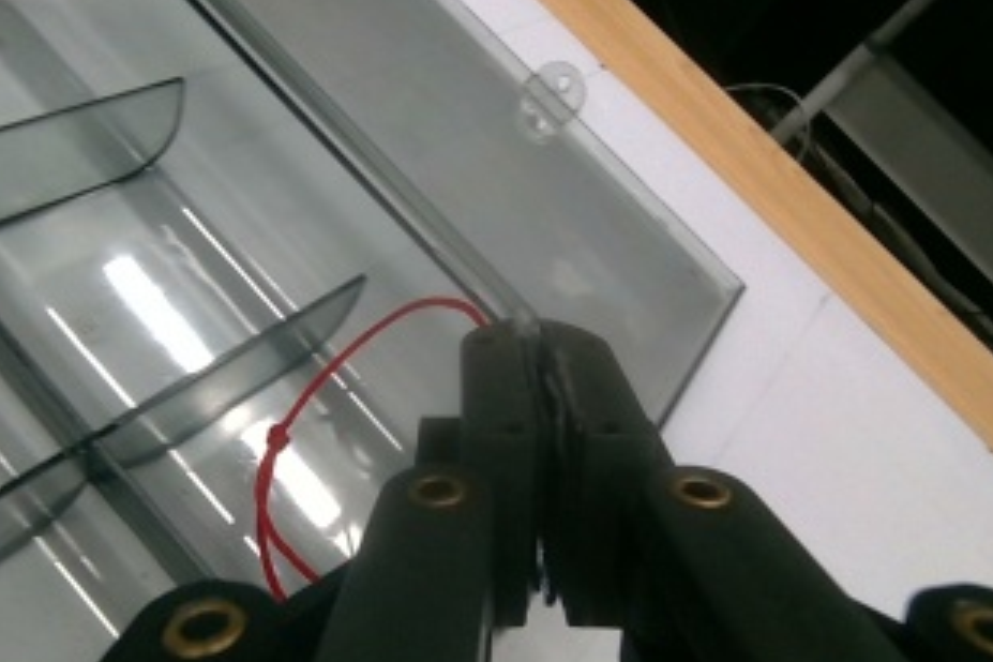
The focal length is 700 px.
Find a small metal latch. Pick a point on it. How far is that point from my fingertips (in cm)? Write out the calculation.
Where the fingertips would meet: pixel (526, 404), depth ~ 11.2 cm
Small metal latch: pixel (554, 88), depth ~ 24.9 cm
Forward = object depth - fingertip depth = 24.9 - 11.2 = 13.7 cm
Right of the fingertips ~ 2.1 cm
Down from the fingertips ~ -10.5 cm
Straight-line distance = sqrt(forward**2 + right**2 + down**2) = sqrt(13.7**2 + 2.1**2 + (-10.5)**2) = 17.4 cm
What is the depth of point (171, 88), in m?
0.146
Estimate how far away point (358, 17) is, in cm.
22.4
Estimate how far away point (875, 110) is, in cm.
132.0
